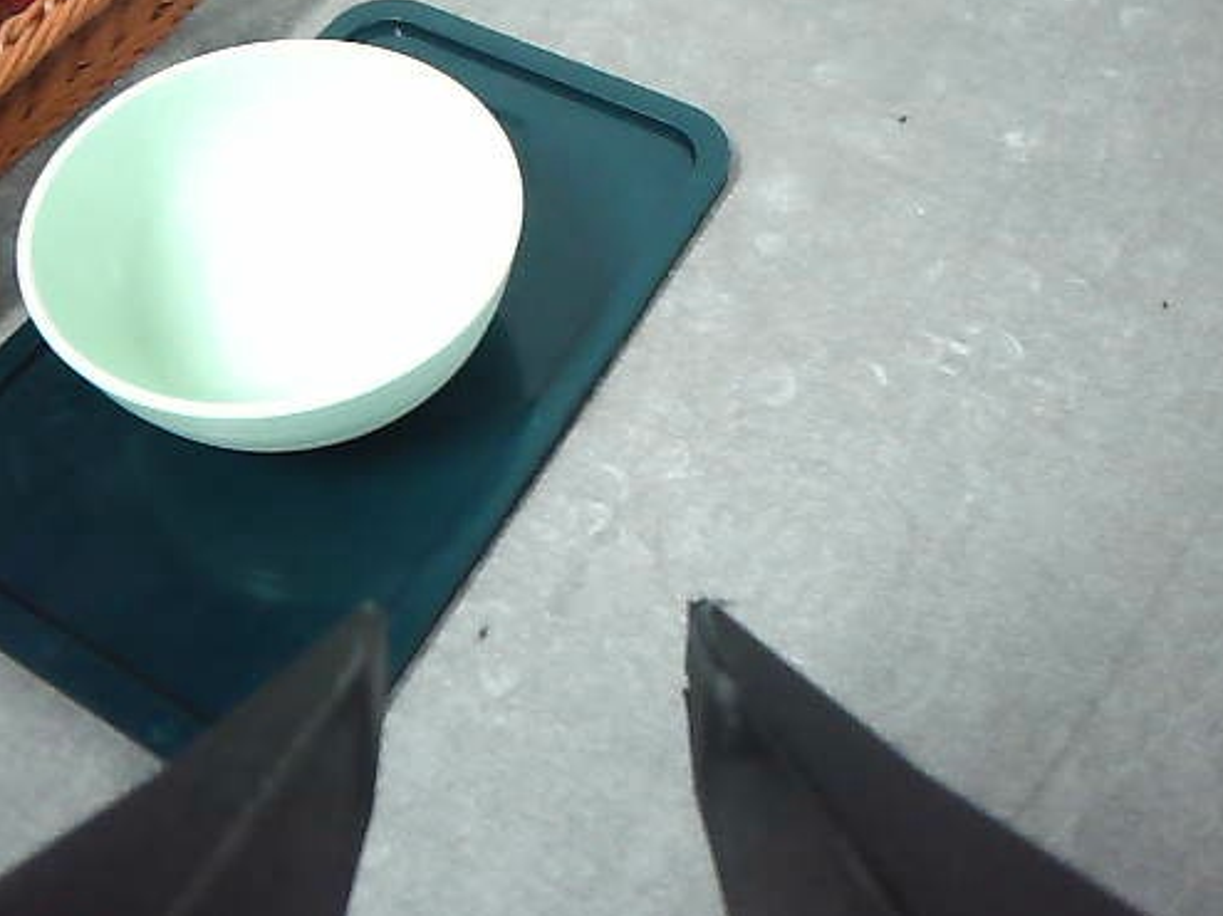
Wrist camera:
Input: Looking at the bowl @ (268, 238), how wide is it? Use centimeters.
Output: About 12.7 cm.
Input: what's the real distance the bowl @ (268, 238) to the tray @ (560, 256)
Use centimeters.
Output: About 9.3 cm.
